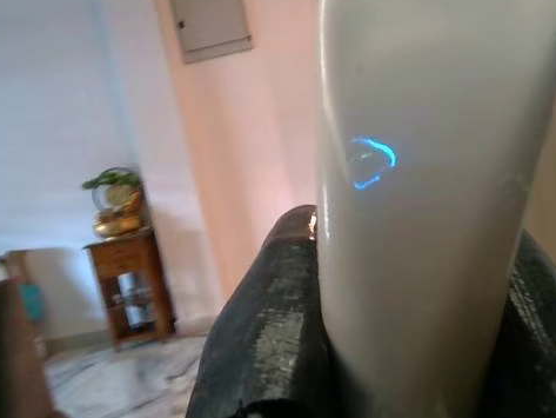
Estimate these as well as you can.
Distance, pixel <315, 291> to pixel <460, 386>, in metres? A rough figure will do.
~0.02 metres

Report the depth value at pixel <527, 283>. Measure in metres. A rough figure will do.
~0.06 metres

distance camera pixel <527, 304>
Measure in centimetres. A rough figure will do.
~6 centimetres

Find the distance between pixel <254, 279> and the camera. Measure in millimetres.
~66 millimetres

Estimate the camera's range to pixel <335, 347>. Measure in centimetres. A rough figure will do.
~6 centimetres

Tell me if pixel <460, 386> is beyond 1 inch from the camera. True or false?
True

